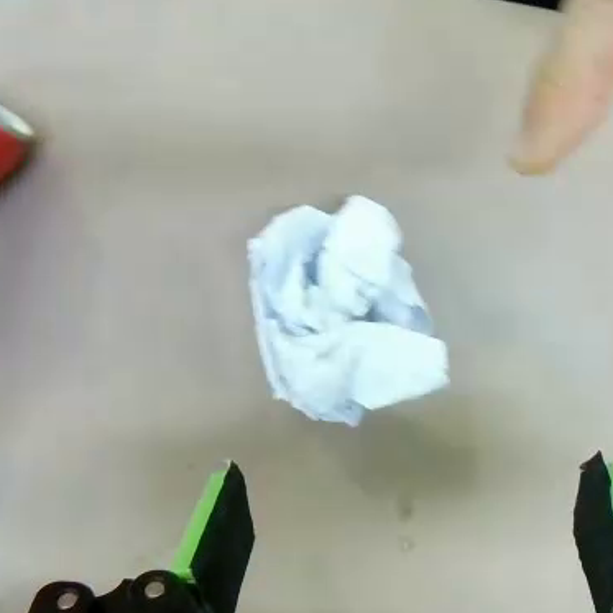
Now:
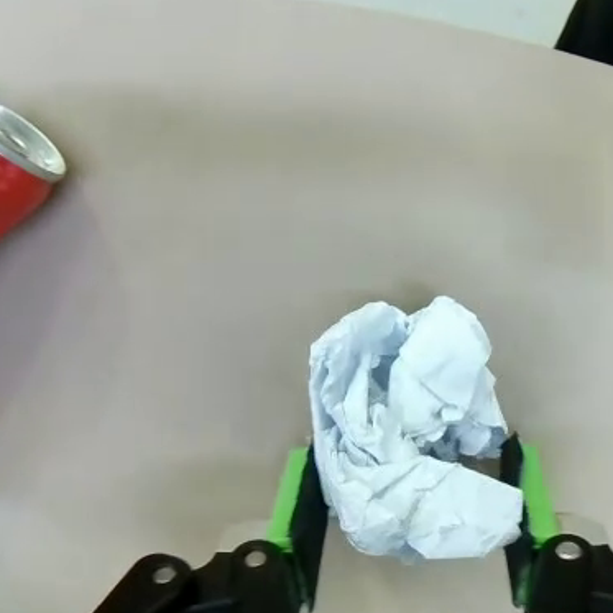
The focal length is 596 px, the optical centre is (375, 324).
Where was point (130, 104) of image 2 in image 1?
[83, 78]
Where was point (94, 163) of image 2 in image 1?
[57, 133]
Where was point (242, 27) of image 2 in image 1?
[171, 5]
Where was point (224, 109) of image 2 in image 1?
[162, 72]
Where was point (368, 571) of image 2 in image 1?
[325, 456]
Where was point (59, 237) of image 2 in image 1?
[31, 197]
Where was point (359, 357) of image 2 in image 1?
[291, 252]
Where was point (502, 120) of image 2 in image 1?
[392, 53]
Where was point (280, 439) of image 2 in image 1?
[234, 342]
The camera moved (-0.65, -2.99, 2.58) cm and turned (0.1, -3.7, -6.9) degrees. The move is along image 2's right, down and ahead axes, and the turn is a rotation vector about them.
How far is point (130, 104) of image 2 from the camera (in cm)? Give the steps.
Match in image 1: (83, 78)
Lens distortion: too large to triangulate
Depth by eye ≈ 15.0 cm
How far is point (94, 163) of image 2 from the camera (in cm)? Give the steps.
Match in image 1: (57, 133)
Lens distortion: too large to triangulate
Depth by eye ≈ 15.2 cm
